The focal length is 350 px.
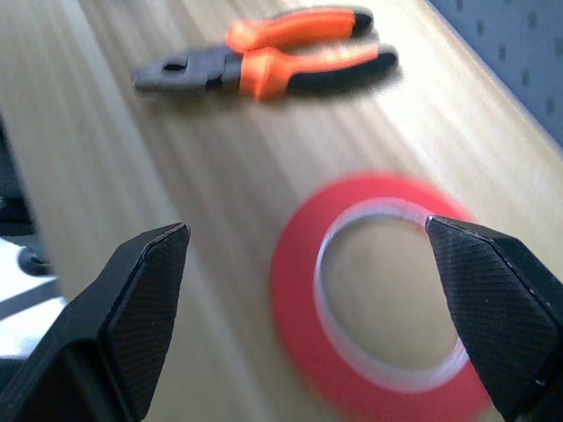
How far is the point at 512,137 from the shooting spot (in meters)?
0.224

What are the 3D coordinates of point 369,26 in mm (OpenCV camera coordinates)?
(63, -125, 237)

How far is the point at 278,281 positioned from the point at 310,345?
0.030m

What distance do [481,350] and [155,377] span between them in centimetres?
7.1

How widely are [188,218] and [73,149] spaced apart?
0.222 ft

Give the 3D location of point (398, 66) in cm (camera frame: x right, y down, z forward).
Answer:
(8.1, -9.6, 23.1)

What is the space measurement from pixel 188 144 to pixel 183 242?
9.8 centimetres

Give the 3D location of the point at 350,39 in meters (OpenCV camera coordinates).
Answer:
(0.050, -0.116, 0.236)

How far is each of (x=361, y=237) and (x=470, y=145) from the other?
0.104m

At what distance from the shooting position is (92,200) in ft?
0.533

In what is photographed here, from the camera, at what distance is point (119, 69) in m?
0.198

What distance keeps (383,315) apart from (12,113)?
0.206 meters

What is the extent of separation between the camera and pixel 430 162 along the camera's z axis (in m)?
0.204

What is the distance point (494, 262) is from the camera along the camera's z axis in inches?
2.83

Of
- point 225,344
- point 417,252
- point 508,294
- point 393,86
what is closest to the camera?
point 508,294

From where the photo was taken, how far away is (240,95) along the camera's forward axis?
0.198m

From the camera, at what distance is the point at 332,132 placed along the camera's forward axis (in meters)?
0.202

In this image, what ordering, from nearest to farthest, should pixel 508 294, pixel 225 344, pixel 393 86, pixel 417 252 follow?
pixel 508 294, pixel 225 344, pixel 417 252, pixel 393 86

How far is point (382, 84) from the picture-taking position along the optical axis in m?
0.224

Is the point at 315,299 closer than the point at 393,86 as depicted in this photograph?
Yes

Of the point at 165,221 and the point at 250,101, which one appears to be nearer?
the point at 165,221

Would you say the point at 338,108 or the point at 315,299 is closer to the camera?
the point at 315,299

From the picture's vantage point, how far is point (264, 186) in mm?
180
